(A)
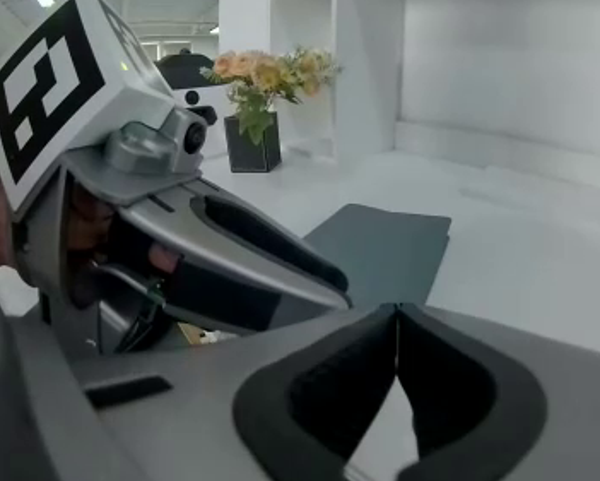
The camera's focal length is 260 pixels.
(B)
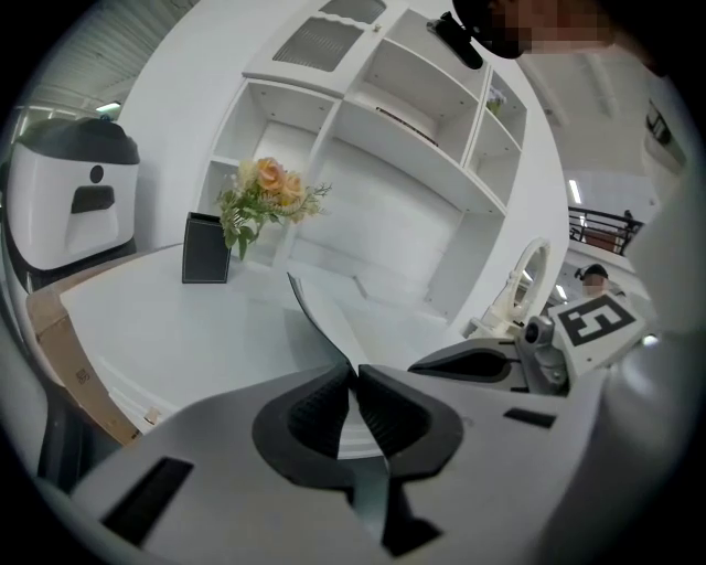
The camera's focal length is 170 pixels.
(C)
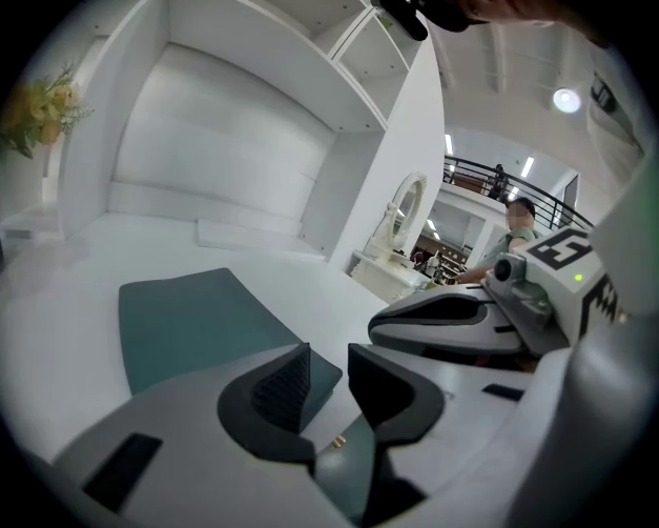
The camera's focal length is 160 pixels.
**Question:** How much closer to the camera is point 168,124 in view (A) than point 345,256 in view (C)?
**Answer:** 37.5 inches.

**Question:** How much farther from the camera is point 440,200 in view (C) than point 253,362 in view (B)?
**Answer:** 124.1 inches.

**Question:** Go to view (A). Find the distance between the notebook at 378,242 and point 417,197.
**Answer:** 6.1 inches.

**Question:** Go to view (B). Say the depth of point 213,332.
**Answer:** 7.3 inches.

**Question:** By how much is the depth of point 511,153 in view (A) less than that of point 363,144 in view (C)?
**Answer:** 3.5 inches.

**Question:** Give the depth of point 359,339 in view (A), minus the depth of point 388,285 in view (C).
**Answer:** -37.8 inches.

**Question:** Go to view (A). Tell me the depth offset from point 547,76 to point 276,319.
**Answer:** -6.5 inches.

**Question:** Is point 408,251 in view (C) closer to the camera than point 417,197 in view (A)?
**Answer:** No.

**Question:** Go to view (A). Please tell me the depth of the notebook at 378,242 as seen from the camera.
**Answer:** 11.7 inches.

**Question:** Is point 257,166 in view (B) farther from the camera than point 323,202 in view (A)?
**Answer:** No.

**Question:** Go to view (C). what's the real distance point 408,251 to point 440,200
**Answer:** 105.7 inches.

